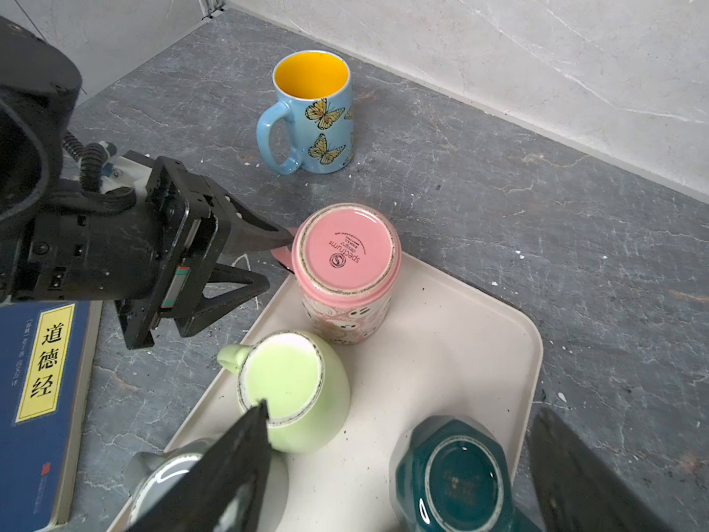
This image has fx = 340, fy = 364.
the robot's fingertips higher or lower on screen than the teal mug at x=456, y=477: higher
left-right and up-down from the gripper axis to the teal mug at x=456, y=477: 1.2 inches to the right, 5.0 inches down
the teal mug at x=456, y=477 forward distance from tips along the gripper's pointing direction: 2.3 inches
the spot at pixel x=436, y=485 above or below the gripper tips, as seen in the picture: below
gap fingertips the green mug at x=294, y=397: 6.2 inches
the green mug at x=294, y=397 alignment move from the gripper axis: 2.9 inches to the left, 4.2 inches down
